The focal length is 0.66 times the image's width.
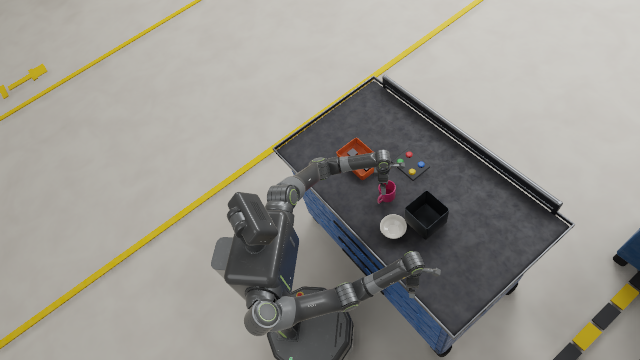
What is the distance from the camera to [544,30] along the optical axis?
3875 mm

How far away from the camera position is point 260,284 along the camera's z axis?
1.442 meters

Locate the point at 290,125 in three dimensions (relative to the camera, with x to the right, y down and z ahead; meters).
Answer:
(-0.260, -0.480, 3.781)

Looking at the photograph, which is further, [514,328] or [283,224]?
[514,328]

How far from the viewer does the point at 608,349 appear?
2.496 metres

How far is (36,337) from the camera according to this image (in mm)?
3124

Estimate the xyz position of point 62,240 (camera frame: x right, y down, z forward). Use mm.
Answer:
(-2121, 498, 3537)

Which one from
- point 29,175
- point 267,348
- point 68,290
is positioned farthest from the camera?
point 29,175

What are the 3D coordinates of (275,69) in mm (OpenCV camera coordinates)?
(-434, -1077, 4186)

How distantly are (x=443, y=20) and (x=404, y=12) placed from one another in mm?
404

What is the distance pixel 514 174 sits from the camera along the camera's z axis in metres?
2.099

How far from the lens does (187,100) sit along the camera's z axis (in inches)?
163.82

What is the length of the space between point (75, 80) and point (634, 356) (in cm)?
533.7

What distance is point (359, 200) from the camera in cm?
225.3

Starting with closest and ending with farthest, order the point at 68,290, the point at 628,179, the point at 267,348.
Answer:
the point at 267,348 → the point at 628,179 → the point at 68,290

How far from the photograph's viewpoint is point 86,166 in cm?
392.6

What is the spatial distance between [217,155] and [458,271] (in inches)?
95.26

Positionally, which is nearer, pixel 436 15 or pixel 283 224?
pixel 283 224

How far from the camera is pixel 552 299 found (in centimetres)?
268.6

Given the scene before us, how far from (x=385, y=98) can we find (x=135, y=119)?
2.674 meters

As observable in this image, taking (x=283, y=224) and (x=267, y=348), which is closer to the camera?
(x=283, y=224)

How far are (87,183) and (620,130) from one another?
438.1 centimetres

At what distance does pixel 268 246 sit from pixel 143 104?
3.300m
